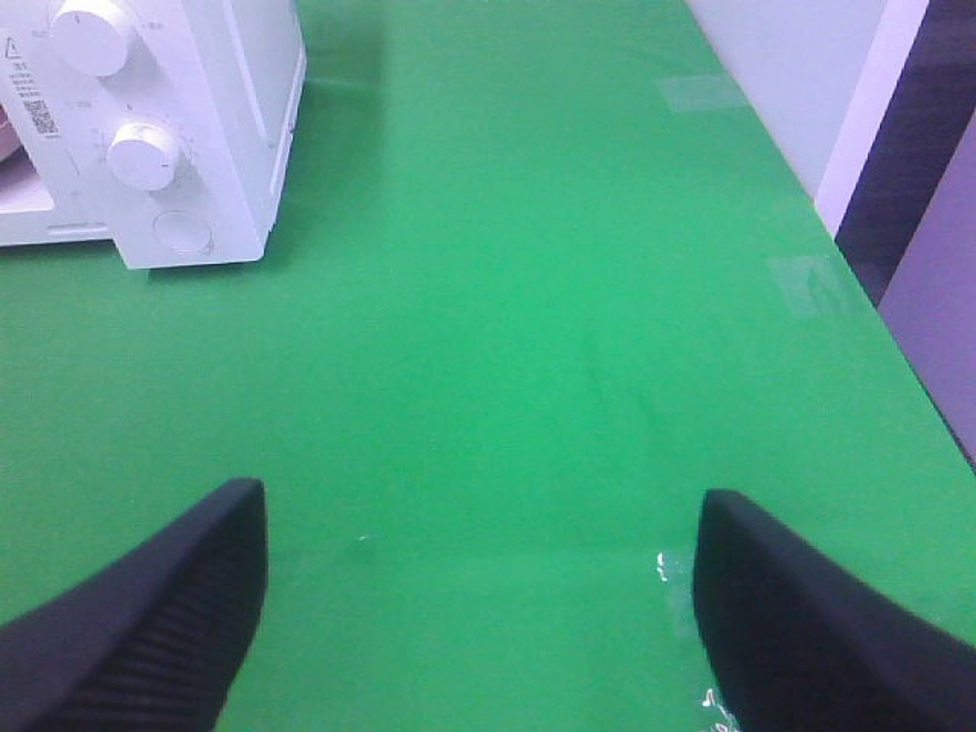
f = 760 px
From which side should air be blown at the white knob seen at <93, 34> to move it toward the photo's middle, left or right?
left

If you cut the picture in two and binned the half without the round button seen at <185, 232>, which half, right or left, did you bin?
right

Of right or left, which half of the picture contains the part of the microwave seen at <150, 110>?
left

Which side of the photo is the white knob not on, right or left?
right

